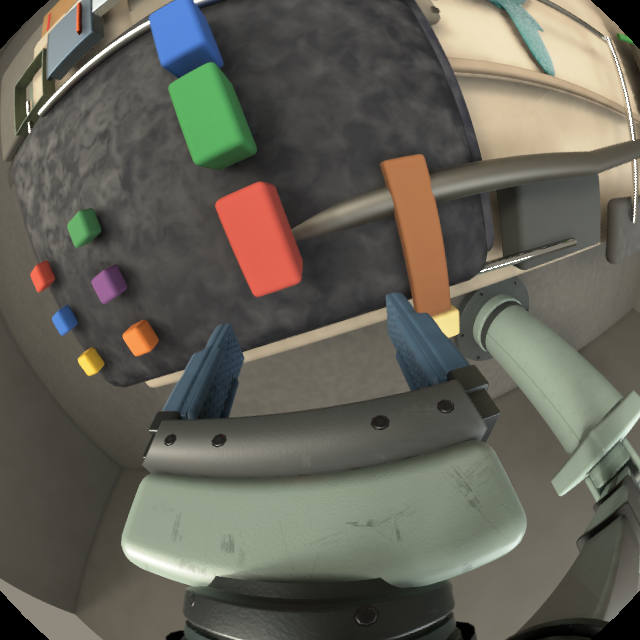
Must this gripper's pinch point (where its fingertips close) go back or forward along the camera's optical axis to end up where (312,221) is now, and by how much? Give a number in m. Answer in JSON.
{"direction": "forward", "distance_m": 0.158}

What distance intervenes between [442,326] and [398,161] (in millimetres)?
250

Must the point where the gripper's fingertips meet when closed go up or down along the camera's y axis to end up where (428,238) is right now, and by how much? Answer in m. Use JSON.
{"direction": "up", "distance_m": 0.115}

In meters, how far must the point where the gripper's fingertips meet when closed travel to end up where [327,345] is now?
0.959

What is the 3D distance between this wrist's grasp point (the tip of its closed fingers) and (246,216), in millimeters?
153

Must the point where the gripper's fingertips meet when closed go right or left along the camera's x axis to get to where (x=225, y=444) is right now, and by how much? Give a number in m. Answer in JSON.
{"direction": "left", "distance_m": 0.019}

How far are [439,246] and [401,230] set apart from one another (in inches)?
2.40

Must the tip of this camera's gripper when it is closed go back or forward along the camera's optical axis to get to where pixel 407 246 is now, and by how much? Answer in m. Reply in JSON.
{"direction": "forward", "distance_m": 0.160}

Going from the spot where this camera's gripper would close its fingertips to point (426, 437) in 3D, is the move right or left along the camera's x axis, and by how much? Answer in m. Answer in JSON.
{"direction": "right", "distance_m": 0.031}

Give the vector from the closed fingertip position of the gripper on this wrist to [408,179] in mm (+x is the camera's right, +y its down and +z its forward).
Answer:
(117, -181, 117)

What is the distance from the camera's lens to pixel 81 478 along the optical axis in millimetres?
1248

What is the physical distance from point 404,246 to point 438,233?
0.173 feet

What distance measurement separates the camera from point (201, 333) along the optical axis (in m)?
0.388

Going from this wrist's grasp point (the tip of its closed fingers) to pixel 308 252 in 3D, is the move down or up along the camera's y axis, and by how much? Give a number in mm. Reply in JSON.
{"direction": "up", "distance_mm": 97}

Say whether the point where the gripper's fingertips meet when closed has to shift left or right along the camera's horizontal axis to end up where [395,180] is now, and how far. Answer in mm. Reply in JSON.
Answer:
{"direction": "right", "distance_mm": 100}

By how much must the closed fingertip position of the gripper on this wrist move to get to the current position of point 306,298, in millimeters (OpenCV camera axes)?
(-14, -36, 214)

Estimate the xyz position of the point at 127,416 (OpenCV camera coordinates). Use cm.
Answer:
(-138.6, 69.5, 135.4)

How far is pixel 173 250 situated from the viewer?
32.0cm

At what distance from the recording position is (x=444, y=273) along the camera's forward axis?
1.088ft

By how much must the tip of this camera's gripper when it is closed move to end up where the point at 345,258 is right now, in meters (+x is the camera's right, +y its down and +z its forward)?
(0.041, -0.090, 0.187)
